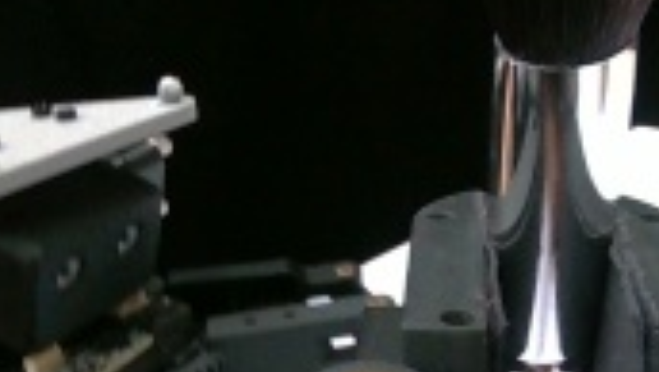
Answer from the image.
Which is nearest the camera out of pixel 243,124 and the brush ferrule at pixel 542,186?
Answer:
The brush ferrule at pixel 542,186
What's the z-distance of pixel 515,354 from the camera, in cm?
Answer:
Approximately 9.4 cm
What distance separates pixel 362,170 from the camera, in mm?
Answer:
Approximately 1212 mm
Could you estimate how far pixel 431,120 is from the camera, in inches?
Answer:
Approximately 49.7 in
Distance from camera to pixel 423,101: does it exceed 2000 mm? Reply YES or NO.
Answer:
NO
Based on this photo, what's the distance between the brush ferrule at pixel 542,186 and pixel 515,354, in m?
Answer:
Approximately 0.022 m
